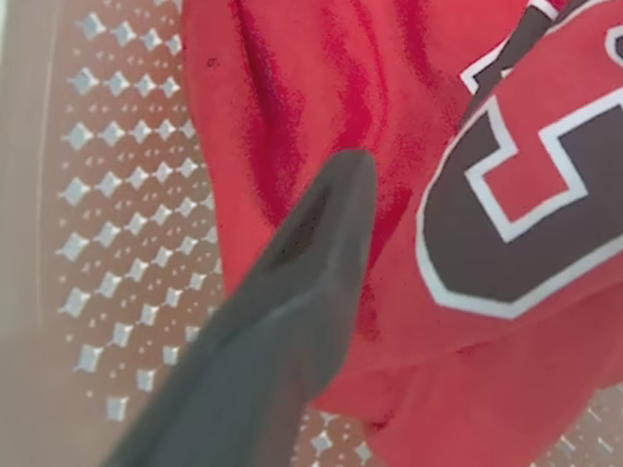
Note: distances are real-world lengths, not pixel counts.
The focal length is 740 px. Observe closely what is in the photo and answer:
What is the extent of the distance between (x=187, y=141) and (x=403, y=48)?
7.2cm

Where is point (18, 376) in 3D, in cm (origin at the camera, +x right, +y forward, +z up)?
(-5.5, 17.3, -2.7)

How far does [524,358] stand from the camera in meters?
0.166

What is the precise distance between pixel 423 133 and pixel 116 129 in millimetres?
74

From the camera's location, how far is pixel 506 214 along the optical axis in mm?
155

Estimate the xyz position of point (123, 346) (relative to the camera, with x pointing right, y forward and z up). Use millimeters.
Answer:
(-43, 205, -26)

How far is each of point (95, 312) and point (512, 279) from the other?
99 millimetres

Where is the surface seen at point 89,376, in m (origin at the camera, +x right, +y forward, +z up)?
(-0.048, 0.194, -0.031)

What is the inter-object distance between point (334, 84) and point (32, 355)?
0.086 m

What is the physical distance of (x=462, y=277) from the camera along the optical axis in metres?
0.159

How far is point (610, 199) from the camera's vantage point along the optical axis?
5.81 inches

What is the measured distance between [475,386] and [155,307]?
8.9 cm

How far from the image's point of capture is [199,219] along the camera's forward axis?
23.3 cm

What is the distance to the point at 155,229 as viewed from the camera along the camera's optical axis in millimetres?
218

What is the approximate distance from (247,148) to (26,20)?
5.7cm

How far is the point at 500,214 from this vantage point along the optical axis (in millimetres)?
155

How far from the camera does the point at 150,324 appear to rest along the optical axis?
215 millimetres

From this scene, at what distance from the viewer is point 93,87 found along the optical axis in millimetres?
191
